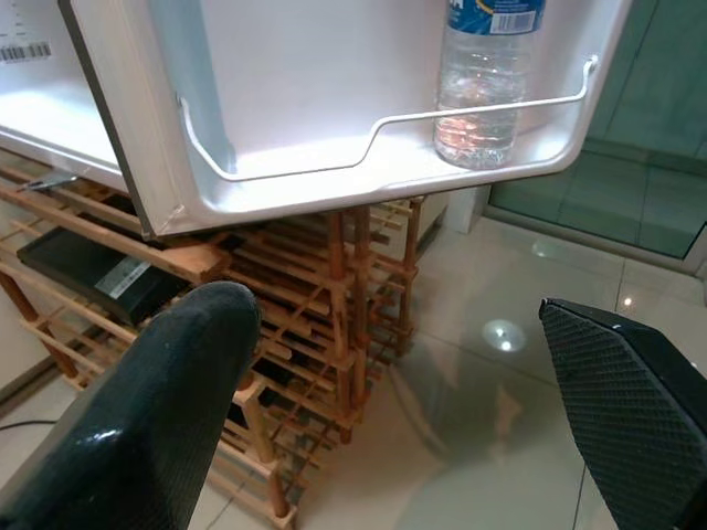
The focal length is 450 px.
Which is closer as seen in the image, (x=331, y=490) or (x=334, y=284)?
(x=334, y=284)

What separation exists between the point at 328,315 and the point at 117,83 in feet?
1.56

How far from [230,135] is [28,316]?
29.38 inches

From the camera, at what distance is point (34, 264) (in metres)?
0.64

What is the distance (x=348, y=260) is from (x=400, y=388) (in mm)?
454

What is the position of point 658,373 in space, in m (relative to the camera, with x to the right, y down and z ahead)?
(0.045, 0.016, 0.067)

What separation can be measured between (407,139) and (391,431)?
708mm

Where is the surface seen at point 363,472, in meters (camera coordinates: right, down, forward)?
(0.010, 0.394, 0.868)

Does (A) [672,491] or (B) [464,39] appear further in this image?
(B) [464,39]

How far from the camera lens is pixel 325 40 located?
31.7 centimetres

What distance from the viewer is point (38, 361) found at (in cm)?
94.6

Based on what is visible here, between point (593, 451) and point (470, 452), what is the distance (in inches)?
35.34

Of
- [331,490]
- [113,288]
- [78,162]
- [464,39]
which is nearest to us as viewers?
[464,39]

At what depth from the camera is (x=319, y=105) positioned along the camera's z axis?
1.132ft

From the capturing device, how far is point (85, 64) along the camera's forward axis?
10.97 inches

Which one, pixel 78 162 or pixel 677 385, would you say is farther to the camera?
pixel 78 162

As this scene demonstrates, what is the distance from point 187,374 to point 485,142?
0.32m

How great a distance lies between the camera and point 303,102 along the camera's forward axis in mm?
340

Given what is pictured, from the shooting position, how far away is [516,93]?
1.060ft

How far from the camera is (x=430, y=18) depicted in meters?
0.32

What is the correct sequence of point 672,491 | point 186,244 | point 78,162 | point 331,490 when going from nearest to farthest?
point 672,491 < point 186,244 < point 78,162 < point 331,490

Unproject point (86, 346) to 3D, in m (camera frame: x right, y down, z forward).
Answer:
(-0.524, 0.151, 0.863)

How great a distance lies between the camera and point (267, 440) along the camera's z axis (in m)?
0.60
